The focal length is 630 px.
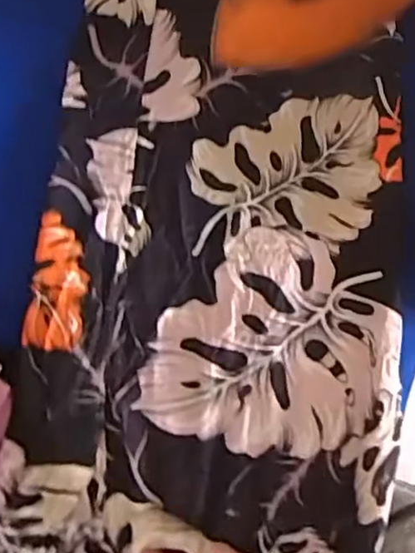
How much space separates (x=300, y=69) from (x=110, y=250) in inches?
9.04

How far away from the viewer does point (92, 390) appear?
1.738 ft

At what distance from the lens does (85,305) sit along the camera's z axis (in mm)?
541

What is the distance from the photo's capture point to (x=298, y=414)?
1.714ft

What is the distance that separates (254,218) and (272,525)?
0.243 meters

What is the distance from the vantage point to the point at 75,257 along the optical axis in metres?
0.545

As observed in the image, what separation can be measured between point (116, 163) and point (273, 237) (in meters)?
0.150

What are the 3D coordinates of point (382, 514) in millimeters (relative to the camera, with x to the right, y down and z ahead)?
(131, 173, 488)

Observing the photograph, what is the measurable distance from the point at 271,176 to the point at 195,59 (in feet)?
0.423

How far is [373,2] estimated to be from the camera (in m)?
0.517

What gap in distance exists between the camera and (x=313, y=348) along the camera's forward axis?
521mm

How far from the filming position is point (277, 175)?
0.527 meters

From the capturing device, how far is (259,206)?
52.9 cm

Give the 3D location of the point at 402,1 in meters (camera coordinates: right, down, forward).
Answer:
(0.173, -0.243, 0.516)

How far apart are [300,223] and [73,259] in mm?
193

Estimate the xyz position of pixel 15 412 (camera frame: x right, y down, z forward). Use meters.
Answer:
(-0.149, 0.104, 0.534)

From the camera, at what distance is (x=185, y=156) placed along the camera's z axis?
1.782ft

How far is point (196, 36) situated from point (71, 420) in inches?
14.08
